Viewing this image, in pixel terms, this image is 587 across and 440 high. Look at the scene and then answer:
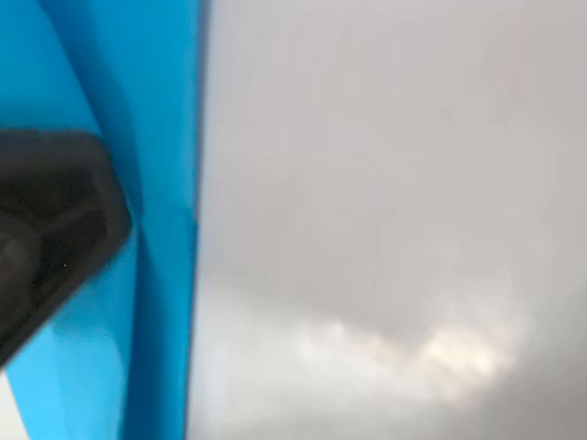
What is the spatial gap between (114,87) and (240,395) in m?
0.042

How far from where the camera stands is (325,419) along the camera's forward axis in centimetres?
7.1

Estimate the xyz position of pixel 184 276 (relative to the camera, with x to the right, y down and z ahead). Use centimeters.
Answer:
(-1.5, 0.7, 7.8)

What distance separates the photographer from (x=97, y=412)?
0.317ft

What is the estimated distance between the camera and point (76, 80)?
0.076 metres

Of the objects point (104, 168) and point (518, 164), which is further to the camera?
point (104, 168)

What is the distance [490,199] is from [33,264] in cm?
5.2

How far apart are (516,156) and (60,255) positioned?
0.053m

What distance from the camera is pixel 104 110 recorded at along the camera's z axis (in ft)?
0.254

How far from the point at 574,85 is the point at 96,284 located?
67 mm

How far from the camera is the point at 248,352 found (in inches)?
3.01

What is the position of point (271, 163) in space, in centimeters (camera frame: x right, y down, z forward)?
(-0.3, -0.6, 6.6)

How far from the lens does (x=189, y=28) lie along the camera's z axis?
66 millimetres

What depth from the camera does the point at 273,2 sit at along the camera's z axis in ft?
0.198

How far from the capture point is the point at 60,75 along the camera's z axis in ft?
0.238

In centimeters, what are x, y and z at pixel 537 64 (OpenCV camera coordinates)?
(1.7, -1.1, 4.9)

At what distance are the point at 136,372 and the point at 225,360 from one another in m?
0.018

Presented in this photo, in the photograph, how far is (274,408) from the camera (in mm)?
76

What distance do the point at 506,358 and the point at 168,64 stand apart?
46mm
